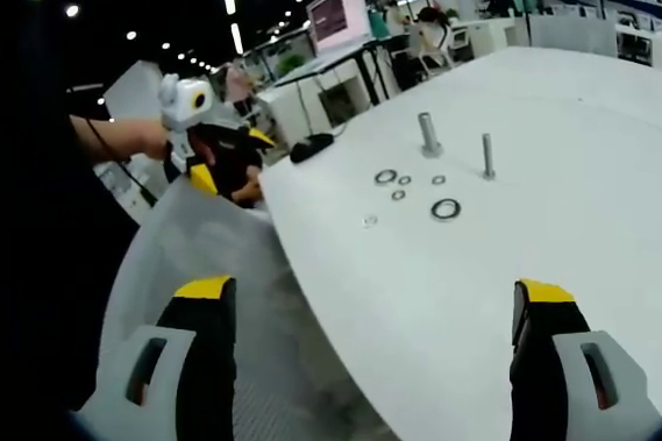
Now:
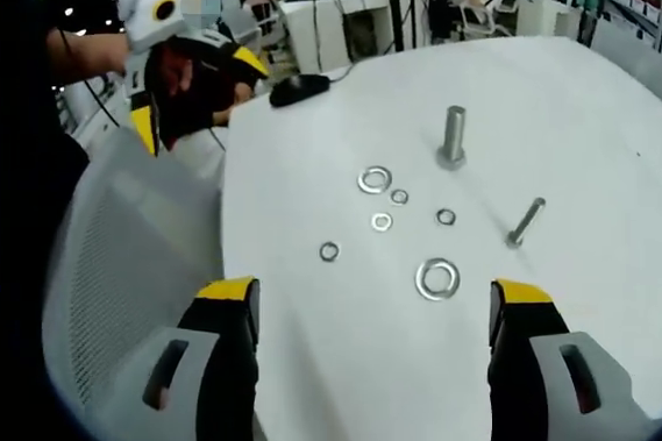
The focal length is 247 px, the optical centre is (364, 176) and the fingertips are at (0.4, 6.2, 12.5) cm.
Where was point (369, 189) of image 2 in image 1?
[383, 183]
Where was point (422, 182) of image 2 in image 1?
[417, 167]
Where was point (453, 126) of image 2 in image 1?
[425, 127]
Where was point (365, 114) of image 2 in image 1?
[366, 147]
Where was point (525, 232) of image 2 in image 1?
[489, 163]
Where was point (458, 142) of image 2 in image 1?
[434, 137]
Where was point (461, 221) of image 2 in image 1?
[449, 178]
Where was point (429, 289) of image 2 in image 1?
[441, 216]
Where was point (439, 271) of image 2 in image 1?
[444, 206]
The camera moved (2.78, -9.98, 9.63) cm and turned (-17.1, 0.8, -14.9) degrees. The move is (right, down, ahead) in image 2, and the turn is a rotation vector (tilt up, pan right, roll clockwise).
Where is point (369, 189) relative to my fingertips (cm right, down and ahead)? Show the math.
Same point in image 1: (383, 183)
Lens distortion: small
Corrected for the turn = (383, 183) rotated by (17.1, -0.8, 14.9) degrees = (387, 113)
Parallax in y = 113 - 189 = -76 px
Pixels from centre = 113 - 176 = -63 px
Depth = (focal length × move down - pixels from centre × move ahead) / parallax = (247 × (-9.98) - (-63) × 9.63) / (-76) = (-2465.06 - (-606.69)) / (-76) = -1858.37 / (-76) = 24.5 cm
Right of the camera = (x - centre x) × depth / focal length = (369 - 364) × 24.5 / 247 = 0.5 cm
Down from the camera = (y - centre y) × depth / focal length = (189 - 176) × 24.5 / 247 = 1.3 cm
From the fingertips = (right, down, depth) - fingertips = (0.5, 1.3, 24.5) - (0.4, 6.2, 12.5) = (0.1, -4.9, 12.0) cm
Between the fingers? no
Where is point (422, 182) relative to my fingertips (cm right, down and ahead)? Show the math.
Same point in image 1: (417, 167)
Lens distortion: small
Corrected for the turn = (417, 167) rotated by (17.1, -0.8, 14.9) degrees = (426, 106)
Parallax in y = 106 - 182 = -76 px
Pixels from centre = 106 - 176 = -70 px
Depth = (focal length × move down - pixels from centre × move ahead) / parallax = (247 × (-9.98) - (-70) × 9.63) / (-76) = (-2465.06 - (-674.1)) / (-76) = -1790.96 / (-76) = 23.6 cm
Right of the camera ≈ 5.8 cm
Down from the camera ≈ 0.5 cm
From the fingertips = (right, down, depth) - fingertips = (5.8, 0.5, 23.6) - (0.4, 6.2, 12.5) = (5.4, -5.7, 11.1) cm
Between the fingers? no
